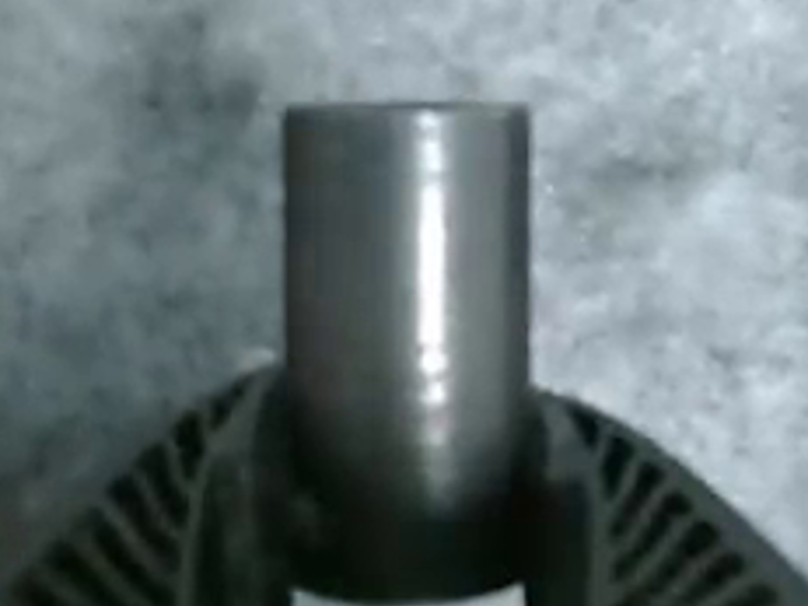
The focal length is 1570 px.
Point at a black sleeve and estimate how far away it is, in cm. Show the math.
Location: (404, 292)
Edge pixels: (407, 103), (407, 604)
Size in the image = 604 - 103 = 501 px
Actual size ≈ 3.6 cm
Depth = focal length * actual size / size in the image = 1570 * 3.6 / 501 = 11.3 cm
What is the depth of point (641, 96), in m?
0.170
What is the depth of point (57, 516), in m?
0.101
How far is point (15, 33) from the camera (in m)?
0.162
